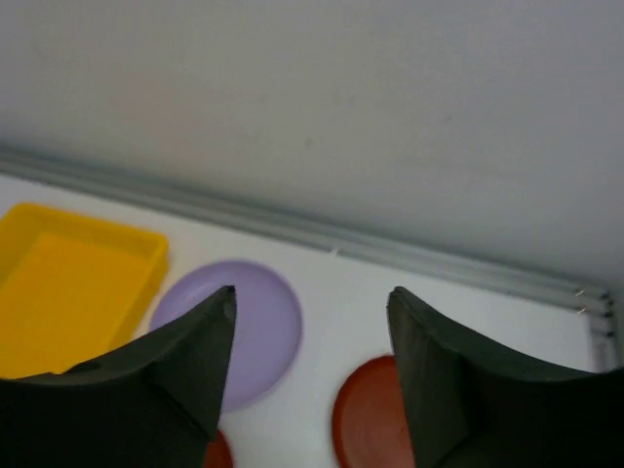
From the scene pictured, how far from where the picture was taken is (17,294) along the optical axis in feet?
1.722

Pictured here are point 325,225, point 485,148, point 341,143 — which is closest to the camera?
point 485,148

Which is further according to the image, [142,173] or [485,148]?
[142,173]

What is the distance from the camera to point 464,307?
520 millimetres

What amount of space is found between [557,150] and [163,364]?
1.507ft

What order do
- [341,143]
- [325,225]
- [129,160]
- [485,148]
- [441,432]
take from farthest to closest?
[129,160]
[325,225]
[341,143]
[485,148]
[441,432]

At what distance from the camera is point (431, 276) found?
54.6cm

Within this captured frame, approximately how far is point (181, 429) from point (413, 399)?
0.065m

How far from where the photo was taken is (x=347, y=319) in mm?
512

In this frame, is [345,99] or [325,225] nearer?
[345,99]

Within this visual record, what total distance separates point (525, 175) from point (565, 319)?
21.1cm

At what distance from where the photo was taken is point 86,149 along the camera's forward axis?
0.653 meters

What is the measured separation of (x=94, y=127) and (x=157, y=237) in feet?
0.778

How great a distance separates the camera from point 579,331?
50.0 centimetres

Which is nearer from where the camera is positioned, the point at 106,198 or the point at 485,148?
the point at 485,148

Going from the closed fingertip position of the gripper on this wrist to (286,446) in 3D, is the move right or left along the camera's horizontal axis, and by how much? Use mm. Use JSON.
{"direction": "left", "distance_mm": 34}

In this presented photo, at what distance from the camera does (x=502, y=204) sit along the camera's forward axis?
494 millimetres

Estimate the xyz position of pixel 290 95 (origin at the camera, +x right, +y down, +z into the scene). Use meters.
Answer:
(-0.034, -0.170, 0.452)

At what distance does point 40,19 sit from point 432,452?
614mm

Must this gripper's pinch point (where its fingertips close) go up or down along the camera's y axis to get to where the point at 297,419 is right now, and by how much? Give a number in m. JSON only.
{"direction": "down", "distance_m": 0.190}

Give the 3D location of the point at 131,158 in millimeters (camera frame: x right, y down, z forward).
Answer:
(-315, -135, 638)

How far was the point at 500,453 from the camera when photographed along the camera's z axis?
64 mm

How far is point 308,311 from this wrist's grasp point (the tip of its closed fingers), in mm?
378

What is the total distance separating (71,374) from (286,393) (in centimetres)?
42.4

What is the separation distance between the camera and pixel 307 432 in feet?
1.437

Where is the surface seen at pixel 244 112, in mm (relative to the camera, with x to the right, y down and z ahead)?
(-97, -163, 494)

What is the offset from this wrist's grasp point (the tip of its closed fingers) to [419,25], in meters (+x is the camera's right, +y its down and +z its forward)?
(0.096, -0.218, 0.202)
